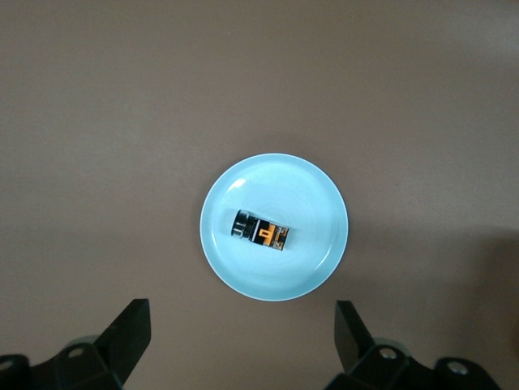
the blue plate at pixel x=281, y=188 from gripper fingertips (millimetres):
257
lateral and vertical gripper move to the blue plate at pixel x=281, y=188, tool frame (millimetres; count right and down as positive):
35, -53
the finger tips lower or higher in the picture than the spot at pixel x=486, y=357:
higher
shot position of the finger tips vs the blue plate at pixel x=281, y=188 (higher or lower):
lower
